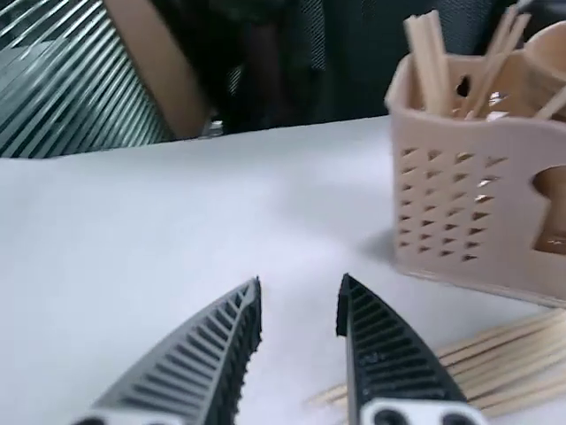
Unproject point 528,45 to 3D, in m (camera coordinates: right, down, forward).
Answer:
(0.132, -0.090, 0.216)

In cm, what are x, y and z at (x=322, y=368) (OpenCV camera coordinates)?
(2.8, 11.2, 28.8)

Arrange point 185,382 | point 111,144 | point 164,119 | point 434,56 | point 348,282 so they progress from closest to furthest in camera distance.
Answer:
1. point 185,382
2. point 348,282
3. point 434,56
4. point 111,144
5. point 164,119

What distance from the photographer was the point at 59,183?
0.512m

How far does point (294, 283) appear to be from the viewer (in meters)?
0.343

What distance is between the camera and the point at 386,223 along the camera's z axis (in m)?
0.370

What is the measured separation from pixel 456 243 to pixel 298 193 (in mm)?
179

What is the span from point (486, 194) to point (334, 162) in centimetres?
21.7

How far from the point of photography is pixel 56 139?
0.773 meters

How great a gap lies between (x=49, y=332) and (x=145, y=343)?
97mm

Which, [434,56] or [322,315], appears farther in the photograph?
[322,315]

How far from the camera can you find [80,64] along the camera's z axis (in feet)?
2.835

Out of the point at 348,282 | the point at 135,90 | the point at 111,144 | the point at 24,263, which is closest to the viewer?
the point at 348,282

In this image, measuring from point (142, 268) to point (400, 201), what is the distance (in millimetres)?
250

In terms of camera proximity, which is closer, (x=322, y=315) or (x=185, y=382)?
(x=185, y=382)

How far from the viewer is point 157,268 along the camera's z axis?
38.3 cm

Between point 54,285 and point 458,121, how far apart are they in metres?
0.383

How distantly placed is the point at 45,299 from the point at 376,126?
0.395 metres

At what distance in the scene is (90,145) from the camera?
87.2 cm

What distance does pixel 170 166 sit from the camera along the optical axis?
0.495 m

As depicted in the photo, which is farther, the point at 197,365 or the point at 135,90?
the point at 135,90

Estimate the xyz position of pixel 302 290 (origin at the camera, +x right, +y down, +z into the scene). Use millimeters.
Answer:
(17, 66, 336)

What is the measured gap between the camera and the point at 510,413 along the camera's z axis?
0.247 meters
